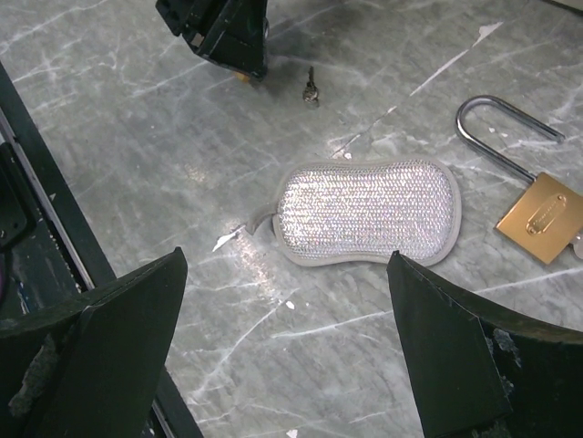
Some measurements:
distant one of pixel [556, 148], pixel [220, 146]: Pixel [220, 146].
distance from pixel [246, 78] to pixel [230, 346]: 26 cm.
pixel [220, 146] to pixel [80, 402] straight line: 30 cm.
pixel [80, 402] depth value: 8 cm.
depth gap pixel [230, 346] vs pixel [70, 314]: 24 cm.
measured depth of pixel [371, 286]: 30 cm.
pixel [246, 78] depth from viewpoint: 36 cm.
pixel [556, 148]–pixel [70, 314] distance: 34 cm.
